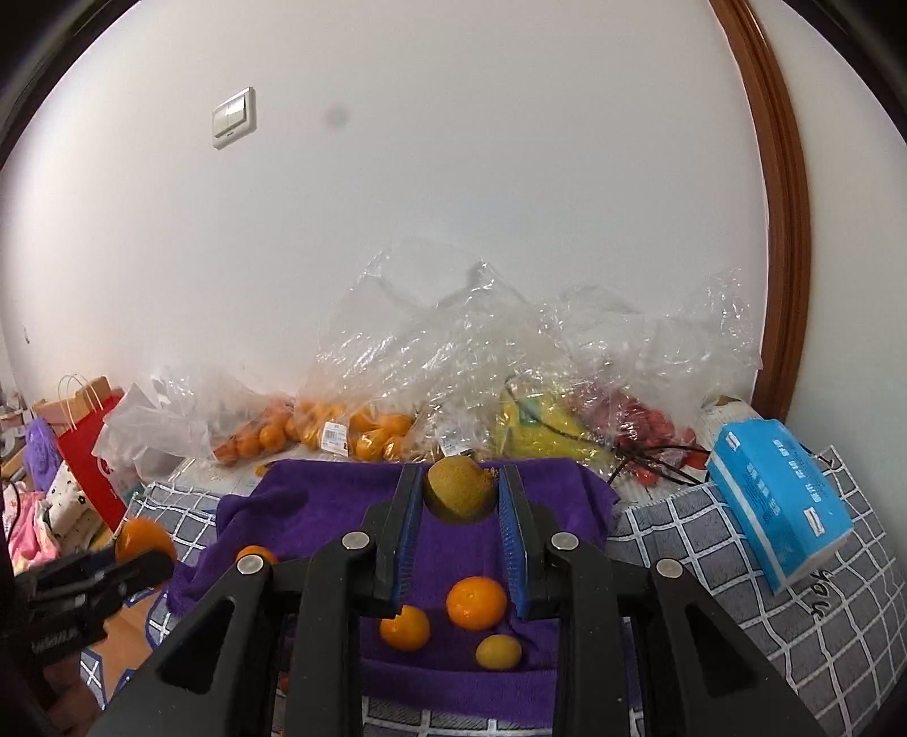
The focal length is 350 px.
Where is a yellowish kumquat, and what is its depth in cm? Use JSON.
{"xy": [497, 652], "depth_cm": 16.9}
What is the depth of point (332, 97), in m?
0.323
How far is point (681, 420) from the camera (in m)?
0.334
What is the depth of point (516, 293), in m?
0.417
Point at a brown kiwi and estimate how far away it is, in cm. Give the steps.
Location: (461, 489)
Opposite edges: (425, 489), (496, 489)
Size in the image = 496 − 425 = 71 px
Actual size ≈ 2.3 cm
Distance = focal length × actual size / size in the image = 350 × 2.3 / 71 = 11.3 cm
